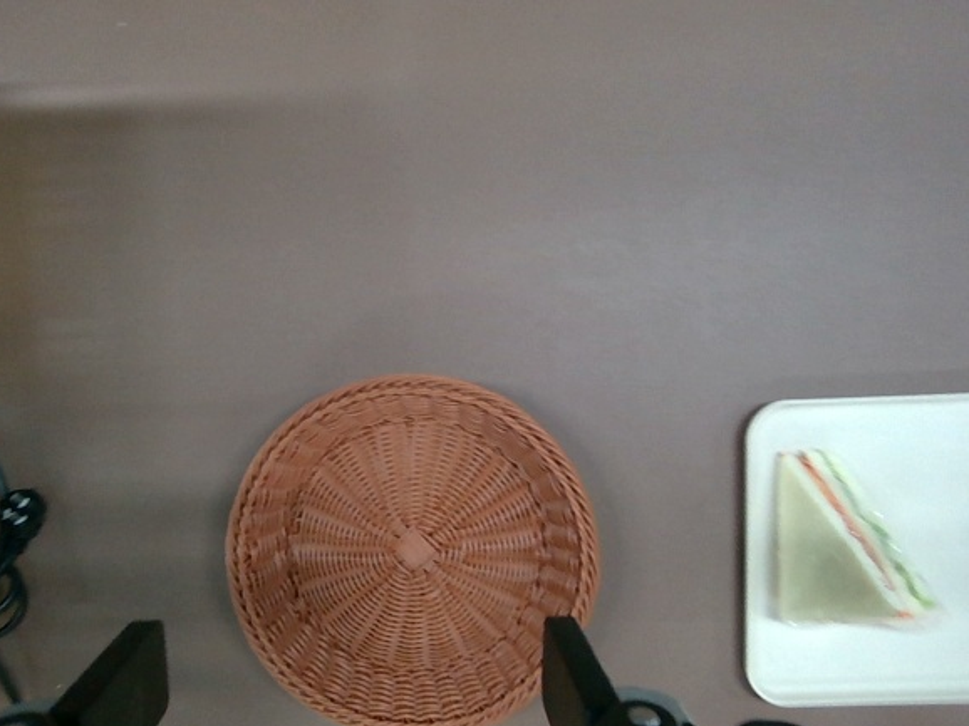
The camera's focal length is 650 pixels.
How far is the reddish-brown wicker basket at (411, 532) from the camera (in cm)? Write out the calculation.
True span ≈ 29.3 cm
Opposite edges: (306, 703), (513, 404)
Apparent span = sqrt((513 - 306)^2 + (703 - 404)^2) = 364 px
Depth = focal length * true span / apparent span = 650 * 29.3 / 364 = 52.3 cm
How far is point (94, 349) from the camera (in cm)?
56.6
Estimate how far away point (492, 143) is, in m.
0.543
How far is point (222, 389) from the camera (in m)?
0.565
